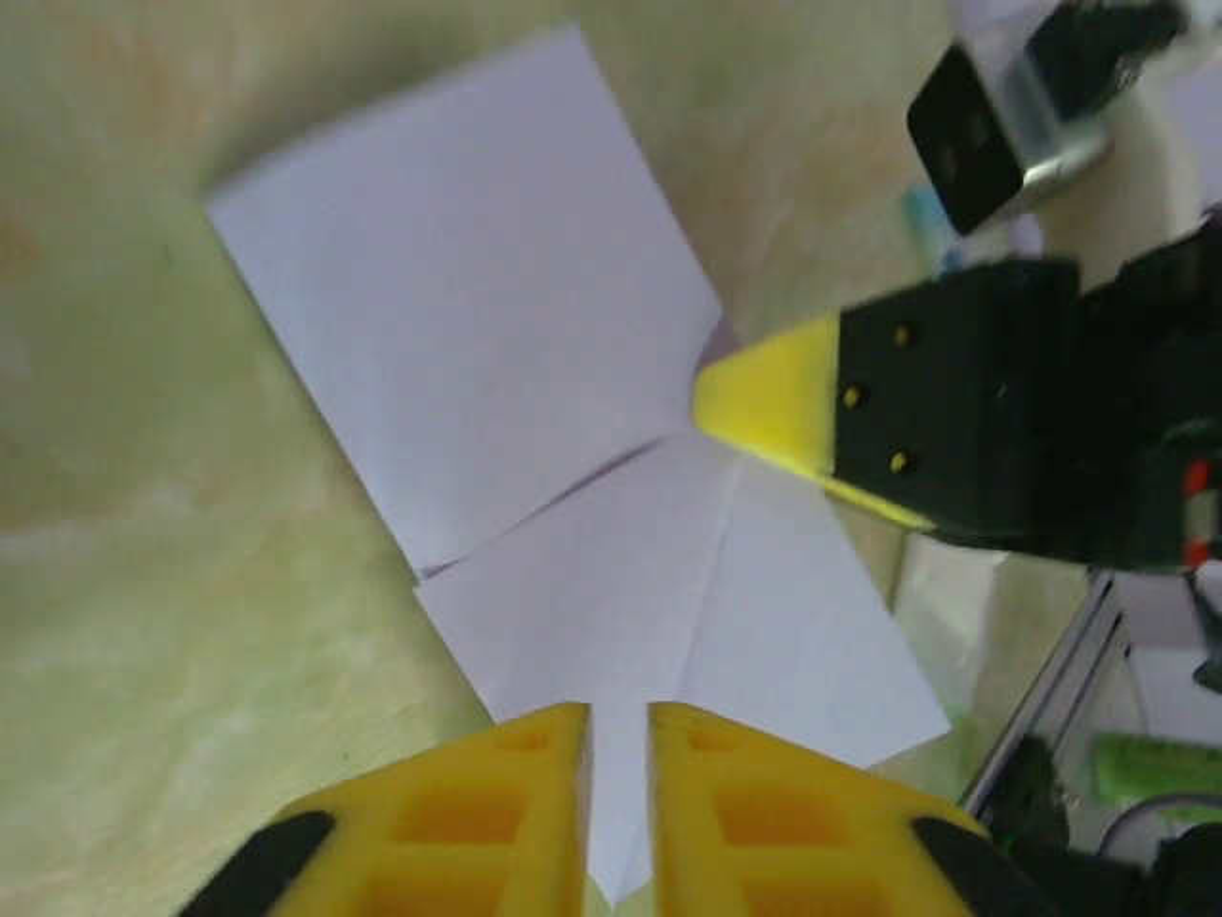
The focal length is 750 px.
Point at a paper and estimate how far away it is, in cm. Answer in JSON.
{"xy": [468, 266], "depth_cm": 17.9}
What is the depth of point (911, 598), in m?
0.360
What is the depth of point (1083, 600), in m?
0.543
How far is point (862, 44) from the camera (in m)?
0.410
